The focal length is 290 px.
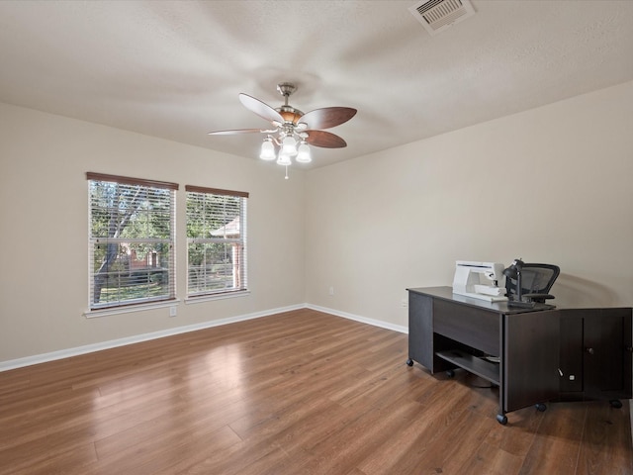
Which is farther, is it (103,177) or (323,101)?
(103,177)

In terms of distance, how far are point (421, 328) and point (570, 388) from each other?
1.13 meters

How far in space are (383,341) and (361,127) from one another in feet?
8.58

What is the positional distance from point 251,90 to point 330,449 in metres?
2.80

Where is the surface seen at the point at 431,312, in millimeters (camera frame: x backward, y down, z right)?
(-2754, 702, 1082)

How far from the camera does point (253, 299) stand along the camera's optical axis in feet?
15.7

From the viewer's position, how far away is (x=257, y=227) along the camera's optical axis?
16.0 feet

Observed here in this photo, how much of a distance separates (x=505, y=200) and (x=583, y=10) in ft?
5.80

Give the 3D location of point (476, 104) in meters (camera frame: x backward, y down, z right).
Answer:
(-2.87, -1.30, 1.56)

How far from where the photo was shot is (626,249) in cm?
246

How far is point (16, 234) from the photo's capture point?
2.95 meters

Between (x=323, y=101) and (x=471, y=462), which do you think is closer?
(x=471, y=462)

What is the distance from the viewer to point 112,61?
7.20ft

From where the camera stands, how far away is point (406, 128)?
346 cm

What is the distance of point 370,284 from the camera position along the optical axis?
14.7ft

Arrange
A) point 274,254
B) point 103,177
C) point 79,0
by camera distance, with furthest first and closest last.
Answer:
point 274,254, point 103,177, point 79,0

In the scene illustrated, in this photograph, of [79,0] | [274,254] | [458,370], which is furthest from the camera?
[274,254]

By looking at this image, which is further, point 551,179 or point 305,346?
point 305,346

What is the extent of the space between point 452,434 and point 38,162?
14.7 ft

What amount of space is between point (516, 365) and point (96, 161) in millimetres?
4542

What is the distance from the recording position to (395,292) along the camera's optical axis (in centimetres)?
414

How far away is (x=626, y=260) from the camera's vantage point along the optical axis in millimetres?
2463

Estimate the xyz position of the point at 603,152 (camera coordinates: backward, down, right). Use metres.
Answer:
(-2.58, -0.74, 2.53)
